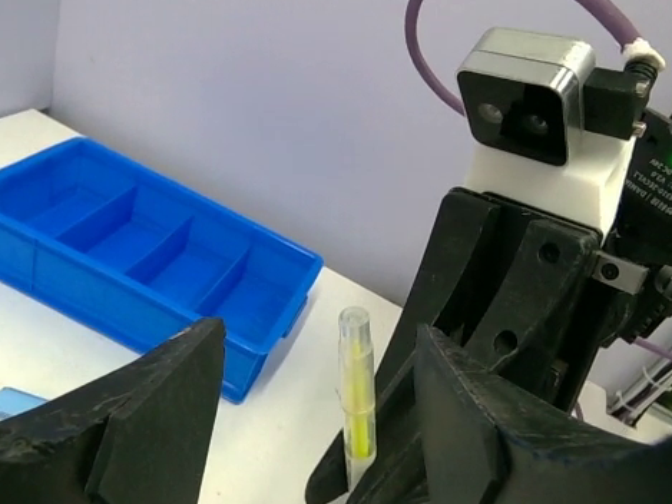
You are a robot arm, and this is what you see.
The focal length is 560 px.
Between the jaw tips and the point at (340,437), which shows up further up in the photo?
In the photo, the jaw tips appear further up.
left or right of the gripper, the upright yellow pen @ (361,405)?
Right, I think.
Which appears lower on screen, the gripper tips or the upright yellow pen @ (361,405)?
In the image, the upright yellow pen @ (361,405) appears lower than the gripper tips.
